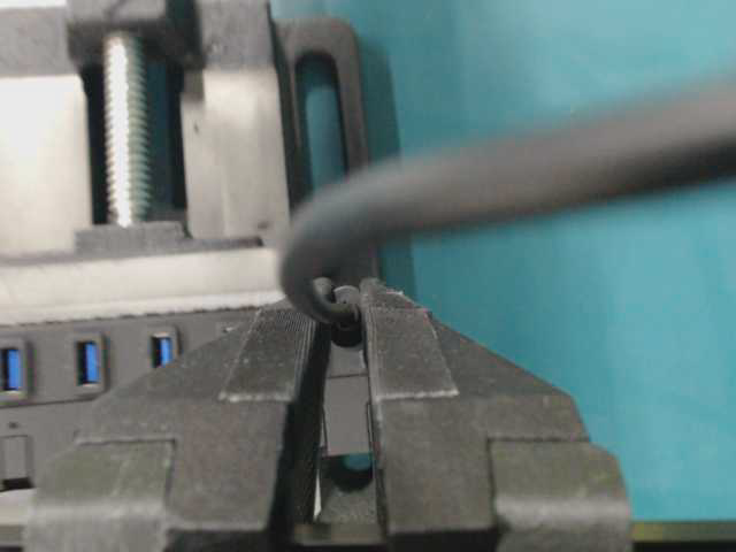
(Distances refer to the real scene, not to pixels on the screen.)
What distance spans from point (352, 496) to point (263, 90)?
0.475 ft

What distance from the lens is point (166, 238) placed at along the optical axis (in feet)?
0.75

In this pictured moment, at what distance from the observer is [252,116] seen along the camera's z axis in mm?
257

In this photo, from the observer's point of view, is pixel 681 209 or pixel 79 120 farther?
pixel 681 209

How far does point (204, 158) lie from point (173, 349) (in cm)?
7.2

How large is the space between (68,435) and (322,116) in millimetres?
151

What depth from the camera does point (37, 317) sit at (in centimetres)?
21.5

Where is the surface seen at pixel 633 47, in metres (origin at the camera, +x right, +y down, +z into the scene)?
(0.113, -0.099, 0.312)

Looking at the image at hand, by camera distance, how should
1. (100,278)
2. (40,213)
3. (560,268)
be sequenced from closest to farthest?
(100,278) → (40,213) → (560,268)

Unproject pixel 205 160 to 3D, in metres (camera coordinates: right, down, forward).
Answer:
(-0.053, -0.042, 0.253)

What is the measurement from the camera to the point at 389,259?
286mm

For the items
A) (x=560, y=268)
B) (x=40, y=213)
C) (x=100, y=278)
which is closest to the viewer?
(x=100, y=278)

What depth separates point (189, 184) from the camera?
0.822 feet

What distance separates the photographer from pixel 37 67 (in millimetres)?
252

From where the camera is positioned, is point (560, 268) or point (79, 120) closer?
point (79, 120)

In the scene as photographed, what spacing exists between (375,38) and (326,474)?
17.0 centimetres

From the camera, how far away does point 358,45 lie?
0.30 metres

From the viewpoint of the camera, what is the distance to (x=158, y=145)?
0.892ft

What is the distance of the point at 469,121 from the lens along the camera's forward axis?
0.30 metres

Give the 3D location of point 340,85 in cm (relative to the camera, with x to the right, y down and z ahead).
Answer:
(-0.9, -7.6, 28.4)

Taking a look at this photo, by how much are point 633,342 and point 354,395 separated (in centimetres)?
13.0

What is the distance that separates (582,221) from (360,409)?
13.2cm
